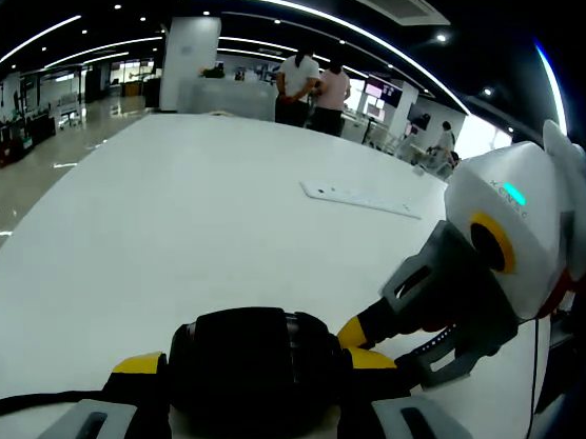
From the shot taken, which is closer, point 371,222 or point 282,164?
point 371,222

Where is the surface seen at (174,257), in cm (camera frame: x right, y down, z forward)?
(-11.0, 3.4, 18.6)

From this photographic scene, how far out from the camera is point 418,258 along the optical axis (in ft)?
0.425

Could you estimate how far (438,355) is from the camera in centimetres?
9.7

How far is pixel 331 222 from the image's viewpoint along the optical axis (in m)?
0.313

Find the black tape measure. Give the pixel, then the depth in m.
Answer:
(254, 367), 0.058 m

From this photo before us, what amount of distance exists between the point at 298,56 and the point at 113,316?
312.8cm

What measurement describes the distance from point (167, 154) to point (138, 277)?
0.298 m

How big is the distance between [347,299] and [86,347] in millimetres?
234

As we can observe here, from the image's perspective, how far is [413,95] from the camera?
17.547ft

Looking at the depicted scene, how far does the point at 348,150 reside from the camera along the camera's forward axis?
0.771m

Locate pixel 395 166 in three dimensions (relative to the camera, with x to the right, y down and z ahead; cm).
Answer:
(42.6, -22.3, 83.7)

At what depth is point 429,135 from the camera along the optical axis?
4.789 m

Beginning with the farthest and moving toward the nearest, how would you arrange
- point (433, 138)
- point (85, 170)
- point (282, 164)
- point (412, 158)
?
point (433, 138) > point (412, 158) > point (282, 164) > point (85, 170)

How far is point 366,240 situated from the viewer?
0.998 ft

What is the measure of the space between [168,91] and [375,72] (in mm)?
5672

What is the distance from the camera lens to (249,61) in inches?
196.39

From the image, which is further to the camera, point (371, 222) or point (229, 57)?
point (229, 57)
